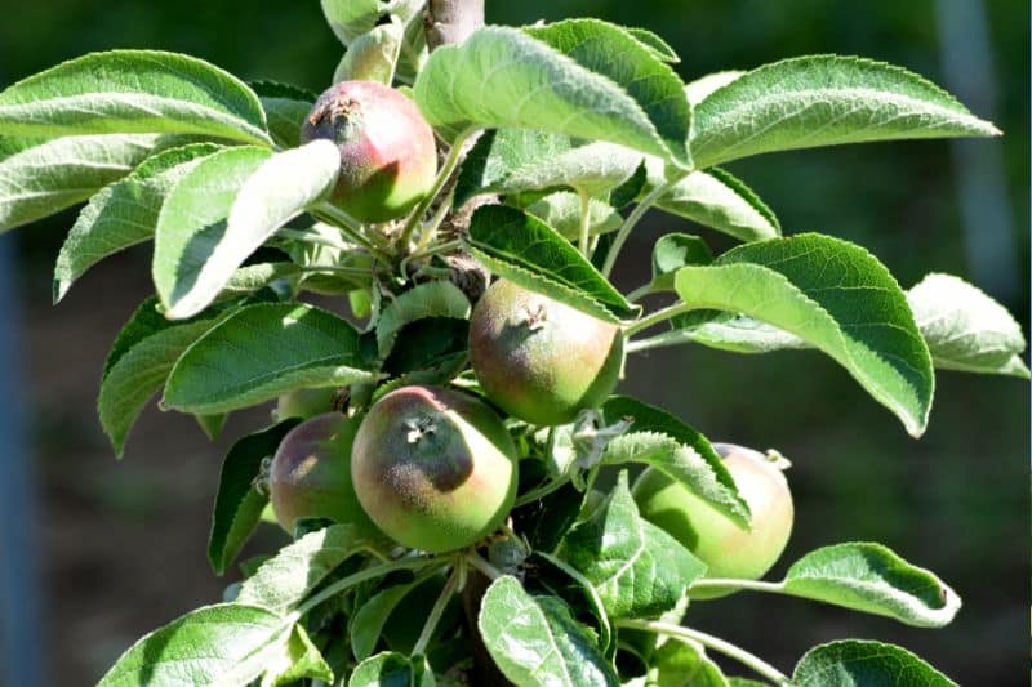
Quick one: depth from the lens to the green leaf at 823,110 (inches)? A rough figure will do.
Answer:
20 inches
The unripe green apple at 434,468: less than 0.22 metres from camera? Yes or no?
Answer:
No
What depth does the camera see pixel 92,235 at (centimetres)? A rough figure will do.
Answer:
51 centimetres
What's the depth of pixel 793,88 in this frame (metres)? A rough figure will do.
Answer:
0.50 metres
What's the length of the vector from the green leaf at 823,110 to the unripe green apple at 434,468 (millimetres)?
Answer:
121 millimetres
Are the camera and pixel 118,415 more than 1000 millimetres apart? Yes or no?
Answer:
No
